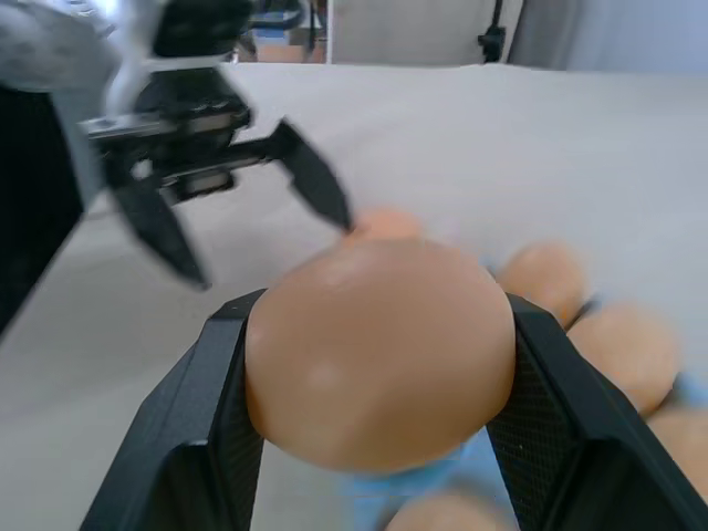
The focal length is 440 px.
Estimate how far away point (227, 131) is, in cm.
21.0
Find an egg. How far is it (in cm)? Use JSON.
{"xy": [382, 349], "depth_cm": 6.5}
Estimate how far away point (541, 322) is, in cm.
7.7
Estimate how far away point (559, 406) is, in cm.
6.1
